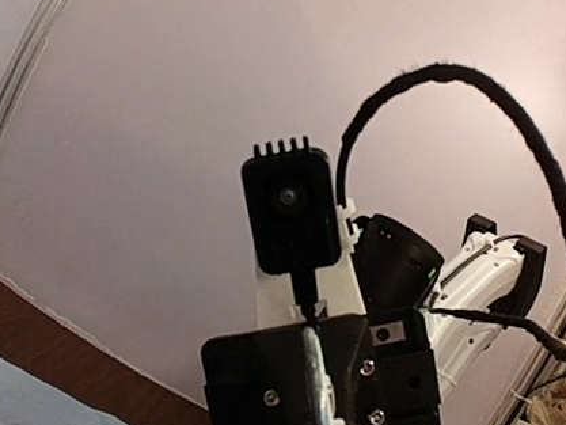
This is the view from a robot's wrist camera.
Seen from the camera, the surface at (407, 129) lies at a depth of 661 mm.
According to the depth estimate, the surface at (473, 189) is 655 mm from the camera.
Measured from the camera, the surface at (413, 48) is 660 mm away.
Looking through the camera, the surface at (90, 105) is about 708 mm away.
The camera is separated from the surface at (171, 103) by 695 mm.
